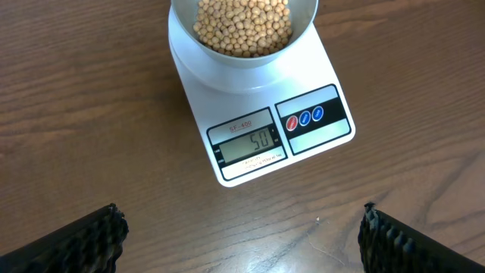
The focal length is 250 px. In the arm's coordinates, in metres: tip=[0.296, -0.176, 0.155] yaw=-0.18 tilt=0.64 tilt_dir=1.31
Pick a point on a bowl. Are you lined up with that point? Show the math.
Bowl: at (189, 15)
Going straight down, the gripper lands at: (235, 197)
Gap right in the image: about -0.044 m
Gap up in the image: about 0.162 m
Image right, in the arm's axes = (cos(yaw), sin(yaw)) = (cos(-0.18), sin(-0.18)) = (0.984, -0.179)
Image up, in the arm's axes = (-sin(yaw), cos(yaw)) = (0.179, 0.984)
Move = gap right * image right + gap up * image up = -0.044 * (0.984, -0.179) + 0.162 * (0.179, 0.984) = (-0.014, 0.167) m
Target = tip + move = (0.296, -0.176) + (-0.014, 0.167) = (0.282, -0.009) m
Distance to move = sqrt((-0.014)^2 + 0.167^2) = 0.168 m
Lined up (within 0.02 m)? 0.168 >= 0.02, so no
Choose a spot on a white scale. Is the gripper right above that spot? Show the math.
White scale: at (271, 113)
Going straight down, the gripper lands at: (235, 197)
Gap right in the image: about 0.036 m
Gap up in the image: about 0.085 m
Image right, in the arm's axes = (cos(yaw), sin(yaw)) = (cos(-0.18), sin(-0.18)) = (0.984, -0.179)
Image up, in the arm's axes = (-sin(yaw), cos(yaw)) = (0.179, 0.984)
Move = gap right * image right + gap up * image up = 0.036 * (0.984, -0.179) + 0.085 * (0.179, 0.984) = (0.051, 0.077) m
Target = tip + move = (0.296, -0.176) + (0.051, 0.077) = (0.347, -0.099) m
Distance to move = sqrt(0.051^2 + 0.077^2) = 0.092 m
Lined up (within 0.02 m)? 0.092 >= 0.02, so no
